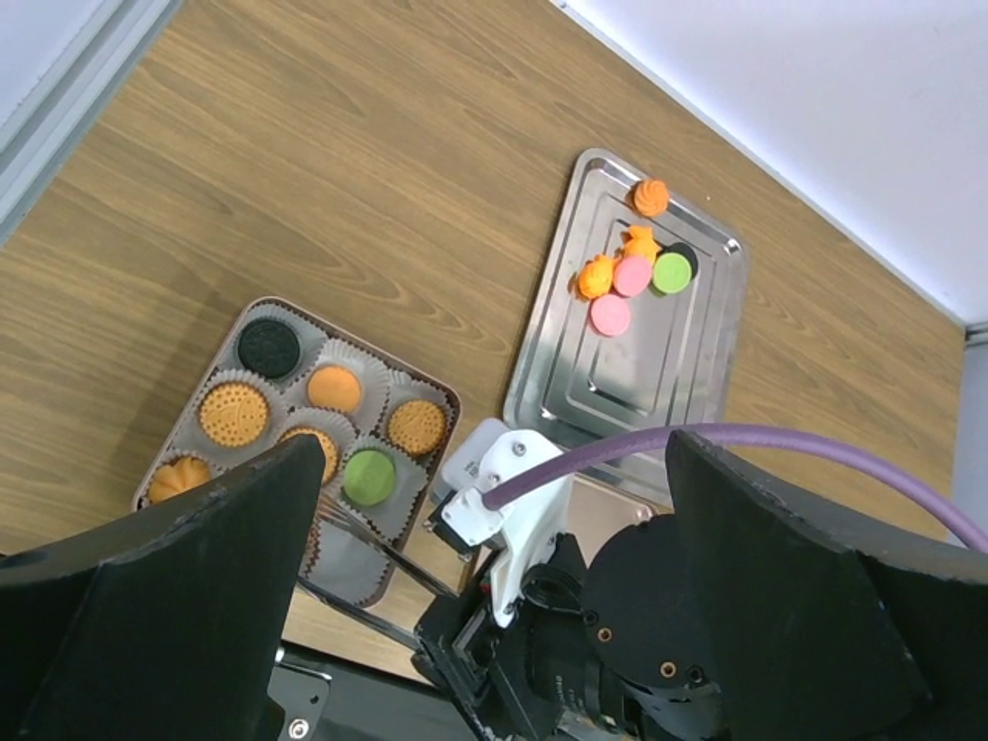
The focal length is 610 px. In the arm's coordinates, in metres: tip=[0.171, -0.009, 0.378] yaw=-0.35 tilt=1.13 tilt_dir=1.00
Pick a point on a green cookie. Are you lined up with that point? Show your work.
Green cookie: at (368, 474)
Where the gripper would land if lowered straight down: (303, 482)
Error right in the image ≈ 0.049 m
Error up in the image ≈ 0.006 m
Image right, in the arm's axes = (cos(yaw), sin(yaw)) = (cos(-0.35), sin(-0.35)) = (0.939, -0.343)
Image up, in the arm's axes = (-sin(yaw), cos(yaw)) = (0.343, 0.939)
Move = error right * image right + error up * image up = 0.049 * (0.939, -0.343) + 0.006 * (0.343, 0.939) = (0.048, -0.011) m
Goal = tip + move = (0.171, -0.009) + (0.048, -0.011) = (0.219, -0.020) m
Length of the move = sqrt(0.048^2 + (-0.011)^2) = 0.049 m
Lined up (within 0.02 m)? 0.049 >= 0.02, so no
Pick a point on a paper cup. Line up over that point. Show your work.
Paper cup: at (341, 354)
Where the gripper would land if lowered straight down: (303, 482)
Error right in the image ≈ 0.023 m
Error up in the image ≈ 0.103 m
Image right, in the arm's axes = (cos(yaw), sin(yaw)) = (cos(-0.35), sin(-0.35)) = (0.939, -0.343)
Image up, in the arm's axes = (-sin(yaw), cos(yaw)) = (0.343, 0.939)
Move = error right * image right + error up * image up = 0.023 * (0.939, -0.343) + 0.103 * (0.343, 0.939) = (0.057, 0.089) m
Goal = tip + move = (0.171, -0.009) + (0.057, 0.089) = (0.228, 0.080) m
Length of the move = sqrt(0.057^2 + 0.089^2) = 0.106 m
Lined up to begin with (within 0.02 m)? 0.106 >= 0.02, so no
